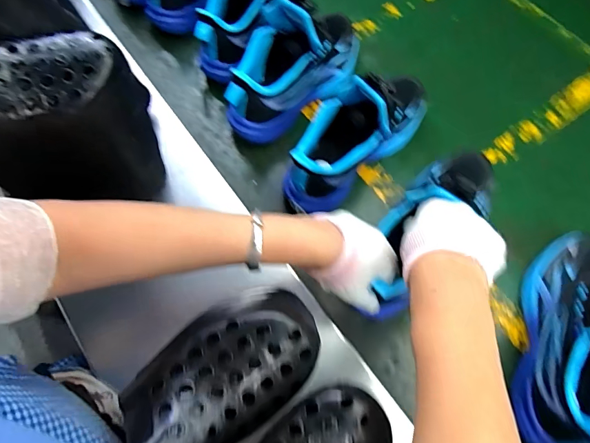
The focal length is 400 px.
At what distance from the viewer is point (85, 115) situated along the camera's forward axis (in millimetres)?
345

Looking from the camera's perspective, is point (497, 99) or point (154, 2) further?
point (497, 99)

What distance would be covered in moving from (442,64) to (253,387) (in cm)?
63.3

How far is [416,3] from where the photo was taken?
0.68 meters

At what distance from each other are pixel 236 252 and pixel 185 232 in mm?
44

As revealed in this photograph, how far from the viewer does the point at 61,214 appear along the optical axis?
28.9cm

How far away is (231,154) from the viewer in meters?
0.56

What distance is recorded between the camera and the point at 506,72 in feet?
2.27

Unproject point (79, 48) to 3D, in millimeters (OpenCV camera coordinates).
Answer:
(-183, -147, 335)

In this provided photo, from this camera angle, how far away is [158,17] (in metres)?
0.62

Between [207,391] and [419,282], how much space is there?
0.557 ft

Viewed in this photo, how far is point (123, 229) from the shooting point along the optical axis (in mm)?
302

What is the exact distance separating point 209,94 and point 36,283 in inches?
16.62

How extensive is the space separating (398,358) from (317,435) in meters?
0.24

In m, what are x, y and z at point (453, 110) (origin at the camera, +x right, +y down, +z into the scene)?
(0.291, -0.205, 0.726)

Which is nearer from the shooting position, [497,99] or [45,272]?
[45,272]

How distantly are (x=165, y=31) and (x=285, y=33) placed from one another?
0.769 feet

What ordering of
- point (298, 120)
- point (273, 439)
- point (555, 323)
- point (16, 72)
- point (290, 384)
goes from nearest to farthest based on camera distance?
1. point (273, 439)
2. point (290, 384)
3. point (16, 72)
4. point (555, 323)
5. point (298, 120)

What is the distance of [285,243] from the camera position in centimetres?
33.4

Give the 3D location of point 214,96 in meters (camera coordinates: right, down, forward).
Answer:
(-0.124, -0.190, 0.601)

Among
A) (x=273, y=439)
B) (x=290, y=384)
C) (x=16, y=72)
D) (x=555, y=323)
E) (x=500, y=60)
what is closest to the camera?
(x=273, y=439)

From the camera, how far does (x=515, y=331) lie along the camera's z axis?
1.553 feet

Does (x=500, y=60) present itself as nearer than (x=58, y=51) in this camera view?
No
